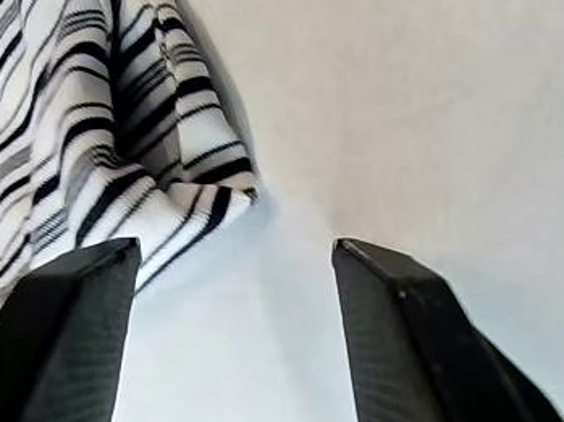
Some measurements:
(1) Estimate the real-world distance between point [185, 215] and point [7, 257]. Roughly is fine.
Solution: Looks like 3 inches.
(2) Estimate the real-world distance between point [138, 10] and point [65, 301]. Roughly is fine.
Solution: Looks like 4 inches.
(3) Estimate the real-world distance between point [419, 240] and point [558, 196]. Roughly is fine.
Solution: Looks like 1 inch.
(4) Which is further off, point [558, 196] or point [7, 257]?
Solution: Point [7, 257] is farther.
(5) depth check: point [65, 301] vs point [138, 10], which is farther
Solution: Point [138, 10] is deeper.
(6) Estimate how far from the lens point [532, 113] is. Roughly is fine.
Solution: It's 4 inches away.
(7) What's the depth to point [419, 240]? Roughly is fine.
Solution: Depth: 4 inches.
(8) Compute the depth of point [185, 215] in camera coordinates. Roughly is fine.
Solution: Maybe 5 inches.
